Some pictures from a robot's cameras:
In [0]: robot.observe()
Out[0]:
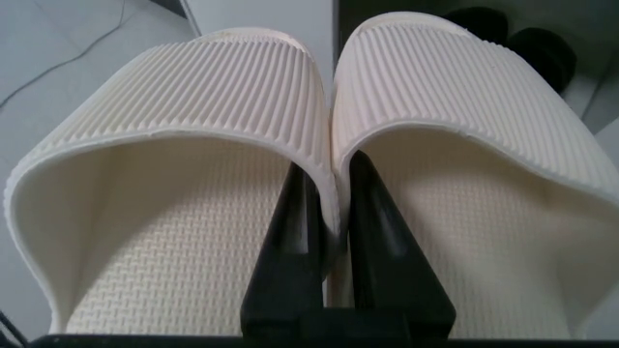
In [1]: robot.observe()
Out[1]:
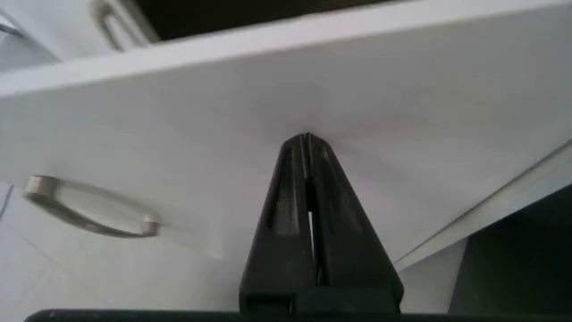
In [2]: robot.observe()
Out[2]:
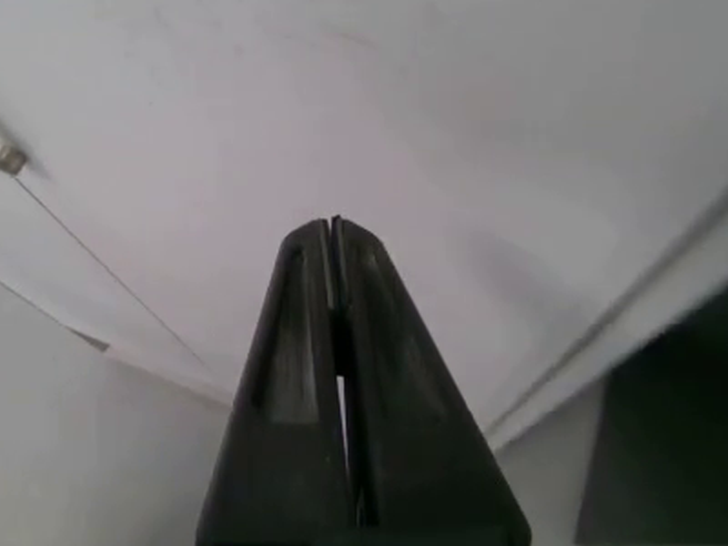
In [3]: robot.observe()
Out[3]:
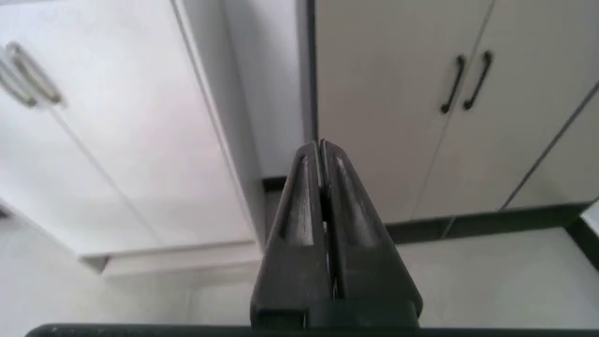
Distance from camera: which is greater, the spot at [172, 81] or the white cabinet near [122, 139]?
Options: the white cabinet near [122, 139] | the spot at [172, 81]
the white cabinet near [122, 139]

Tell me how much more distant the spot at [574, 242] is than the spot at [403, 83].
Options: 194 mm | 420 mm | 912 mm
420 mm

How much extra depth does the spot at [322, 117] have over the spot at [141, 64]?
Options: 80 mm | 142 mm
142 mm

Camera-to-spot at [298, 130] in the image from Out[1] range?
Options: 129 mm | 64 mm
129 mm

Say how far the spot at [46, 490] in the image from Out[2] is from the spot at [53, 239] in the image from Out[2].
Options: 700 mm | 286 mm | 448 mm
700 mm

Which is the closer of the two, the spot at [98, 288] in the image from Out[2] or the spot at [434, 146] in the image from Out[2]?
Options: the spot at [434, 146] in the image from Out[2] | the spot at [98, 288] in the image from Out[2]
the spot at [434, 146] in the image from Out[2]

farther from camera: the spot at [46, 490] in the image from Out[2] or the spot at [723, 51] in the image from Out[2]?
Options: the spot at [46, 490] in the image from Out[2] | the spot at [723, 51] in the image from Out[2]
the spot at [46, 490] in the image from Out[2]

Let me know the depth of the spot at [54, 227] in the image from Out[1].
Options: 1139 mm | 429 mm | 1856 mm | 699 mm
1139 mm

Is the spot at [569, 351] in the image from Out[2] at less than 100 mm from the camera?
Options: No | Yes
No

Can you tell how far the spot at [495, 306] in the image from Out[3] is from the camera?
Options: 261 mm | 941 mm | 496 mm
941 mm

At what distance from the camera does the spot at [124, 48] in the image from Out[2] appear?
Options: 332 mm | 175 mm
175 mm

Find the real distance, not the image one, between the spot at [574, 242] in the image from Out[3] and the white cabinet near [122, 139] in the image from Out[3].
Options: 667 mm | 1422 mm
1422 mm

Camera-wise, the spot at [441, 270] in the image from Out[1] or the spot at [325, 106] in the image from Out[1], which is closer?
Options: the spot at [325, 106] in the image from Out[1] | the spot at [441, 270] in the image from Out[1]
the spot at [325, 106] in the image from Out[1]

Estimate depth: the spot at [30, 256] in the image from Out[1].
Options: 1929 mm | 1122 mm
1122 mm

